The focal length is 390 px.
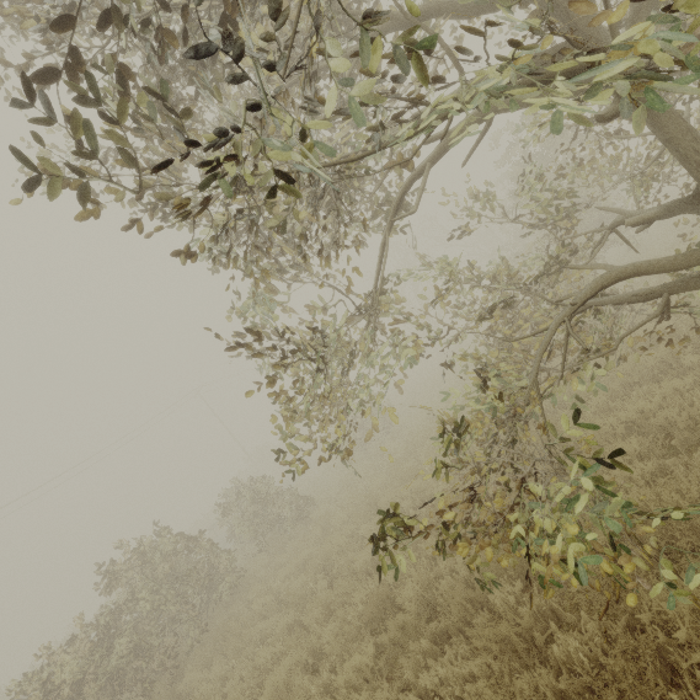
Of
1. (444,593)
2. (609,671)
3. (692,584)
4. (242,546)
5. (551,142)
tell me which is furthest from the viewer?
(242,546)

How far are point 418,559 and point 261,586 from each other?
640cm

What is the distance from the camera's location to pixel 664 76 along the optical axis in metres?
1.37

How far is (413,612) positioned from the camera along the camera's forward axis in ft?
17.4

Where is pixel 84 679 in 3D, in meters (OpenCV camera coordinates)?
(-6.05, 7.55, 8.95)

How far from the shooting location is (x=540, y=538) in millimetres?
2738

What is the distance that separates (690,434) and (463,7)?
19.2 ft

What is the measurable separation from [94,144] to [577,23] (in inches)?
160

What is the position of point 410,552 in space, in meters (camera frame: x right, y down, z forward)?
(0.53, 1.77, 3.34)

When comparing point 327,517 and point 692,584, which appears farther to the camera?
point 327,517

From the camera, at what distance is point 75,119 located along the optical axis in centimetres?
205

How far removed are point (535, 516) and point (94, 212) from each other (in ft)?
11.0

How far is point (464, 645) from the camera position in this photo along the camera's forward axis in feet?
15.3

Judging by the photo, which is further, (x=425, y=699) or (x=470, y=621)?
(x=470, y=621)

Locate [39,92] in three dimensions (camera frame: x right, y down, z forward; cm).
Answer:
(-144, -120, 193)

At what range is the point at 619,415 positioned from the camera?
19.4ft

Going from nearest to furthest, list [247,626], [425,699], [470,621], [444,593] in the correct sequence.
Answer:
[425,699] → [470,621] → [444,593] → [247,626]

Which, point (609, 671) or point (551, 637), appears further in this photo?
point (551, 637)

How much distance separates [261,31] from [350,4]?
8.66 ft

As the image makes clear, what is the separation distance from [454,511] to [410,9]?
3319 millimetres

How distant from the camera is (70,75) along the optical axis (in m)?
2.25

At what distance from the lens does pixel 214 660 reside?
905cm

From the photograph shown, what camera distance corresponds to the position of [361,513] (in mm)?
10452
